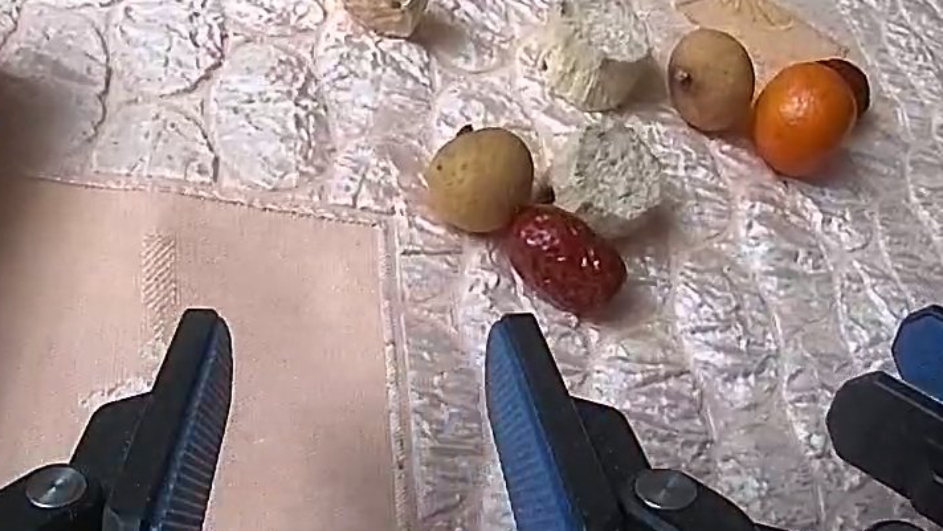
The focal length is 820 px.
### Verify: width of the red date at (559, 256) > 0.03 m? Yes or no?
no

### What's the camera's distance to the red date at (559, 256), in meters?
about 0.170 m

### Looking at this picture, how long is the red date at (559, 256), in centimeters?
about 2.8 cm

